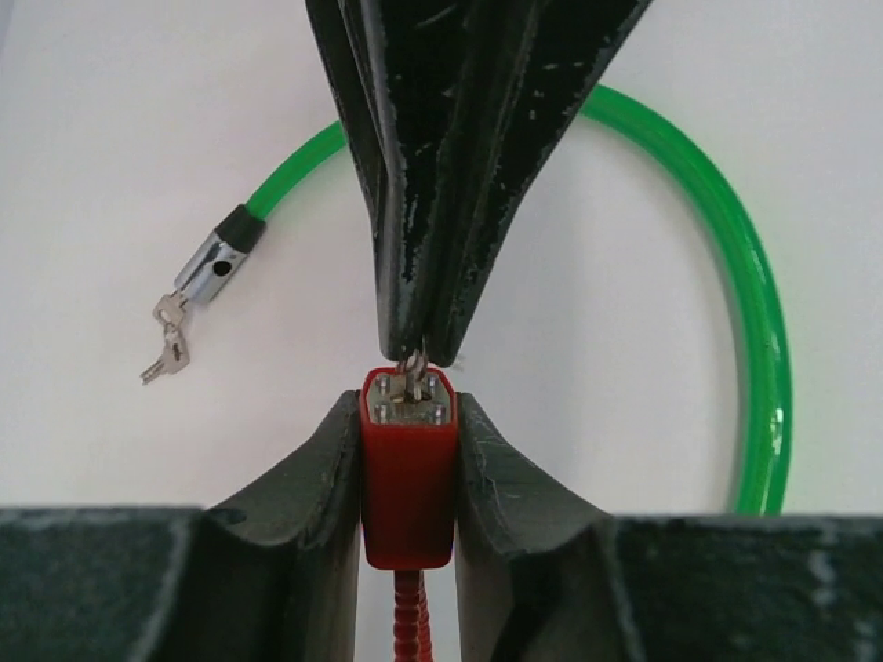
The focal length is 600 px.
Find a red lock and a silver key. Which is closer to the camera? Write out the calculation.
Red lock: pixel (406, 424), depth ≈ 10.7 cm
Silver key: pixel (174, 355), depth ≈ 33.6 cm
Depths: 10.7 < 33.6
Closer to the camera: red lock
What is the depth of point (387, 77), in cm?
7.6
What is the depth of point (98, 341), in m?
0.38
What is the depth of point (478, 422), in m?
0.12
